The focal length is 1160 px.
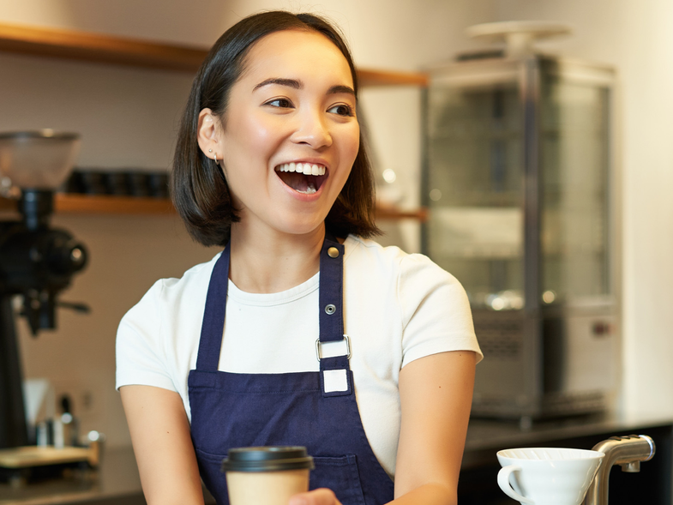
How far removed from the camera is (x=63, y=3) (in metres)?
2.98

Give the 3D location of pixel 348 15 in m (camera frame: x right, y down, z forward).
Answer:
(0.04, -0.76, 3.72)

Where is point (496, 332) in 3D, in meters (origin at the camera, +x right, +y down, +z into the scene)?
(0.50, 0.25, 3.67)

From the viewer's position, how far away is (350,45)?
3.72 m

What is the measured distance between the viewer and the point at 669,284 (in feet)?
12.9

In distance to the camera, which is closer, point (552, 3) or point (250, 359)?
point (250, 359)

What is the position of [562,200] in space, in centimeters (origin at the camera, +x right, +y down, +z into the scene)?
(72, -17, 374)

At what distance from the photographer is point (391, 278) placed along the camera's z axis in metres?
1.35

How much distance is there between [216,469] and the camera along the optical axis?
1.35 m

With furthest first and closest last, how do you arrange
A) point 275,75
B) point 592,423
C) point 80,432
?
point 592,423 → point 80,432 → point 275,75

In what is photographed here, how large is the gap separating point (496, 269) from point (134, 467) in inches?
59.3

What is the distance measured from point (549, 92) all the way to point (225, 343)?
2.50 m

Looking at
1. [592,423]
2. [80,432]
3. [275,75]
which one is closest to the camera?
[275,75]

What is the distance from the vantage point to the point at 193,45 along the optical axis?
10.8 ft

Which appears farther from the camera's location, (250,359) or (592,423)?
(592,423)

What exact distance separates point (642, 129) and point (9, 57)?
6.96 feet

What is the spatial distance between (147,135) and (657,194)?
1.77 meters

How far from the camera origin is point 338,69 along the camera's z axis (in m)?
1.30

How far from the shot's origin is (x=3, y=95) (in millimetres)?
2866

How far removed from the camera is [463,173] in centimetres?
381

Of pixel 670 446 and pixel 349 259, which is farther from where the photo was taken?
pixel 670 446

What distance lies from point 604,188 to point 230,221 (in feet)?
8.76

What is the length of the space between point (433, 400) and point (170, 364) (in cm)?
32
